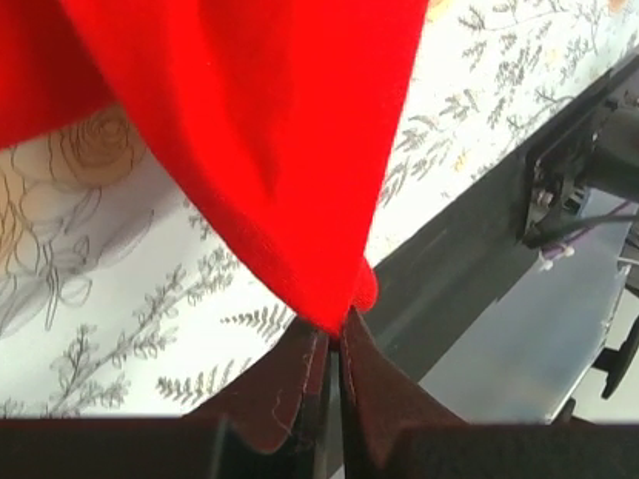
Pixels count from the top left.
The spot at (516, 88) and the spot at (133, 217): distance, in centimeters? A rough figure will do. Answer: ~23 centimeters
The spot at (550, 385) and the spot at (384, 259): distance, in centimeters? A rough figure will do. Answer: ~55 centimeters
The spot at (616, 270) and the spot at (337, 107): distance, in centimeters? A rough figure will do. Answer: ~73 centimeters
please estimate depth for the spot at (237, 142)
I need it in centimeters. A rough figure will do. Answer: ~13 centimeters
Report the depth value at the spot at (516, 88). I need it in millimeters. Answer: ~320 millimeters
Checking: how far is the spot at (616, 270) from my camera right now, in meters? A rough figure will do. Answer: ~0.76 meters
